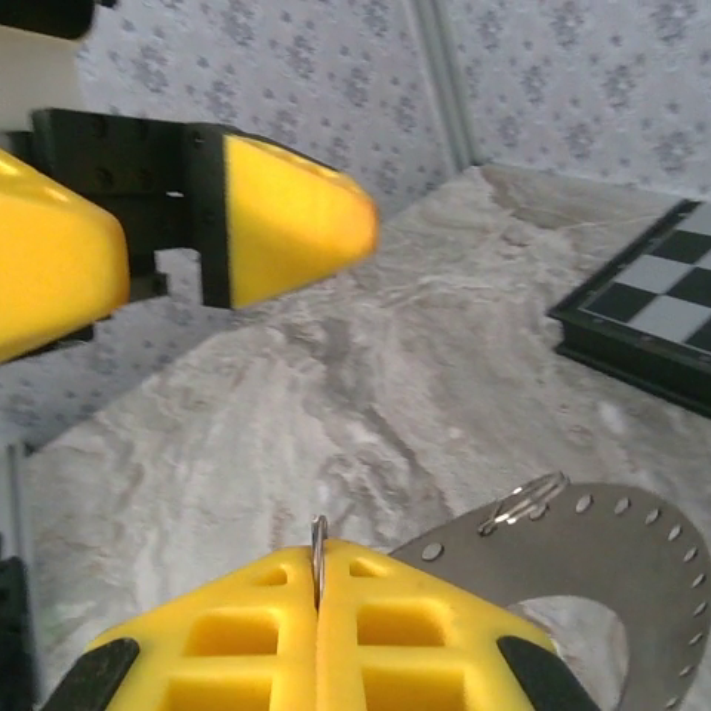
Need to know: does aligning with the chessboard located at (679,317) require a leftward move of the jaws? no
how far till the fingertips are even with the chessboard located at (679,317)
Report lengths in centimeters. approx. 31.1 cm
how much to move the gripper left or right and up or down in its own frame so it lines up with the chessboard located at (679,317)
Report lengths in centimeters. right by 26.3 cm; down by 7.8 cm
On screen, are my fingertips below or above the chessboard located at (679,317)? below
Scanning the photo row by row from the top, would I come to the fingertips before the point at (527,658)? yes
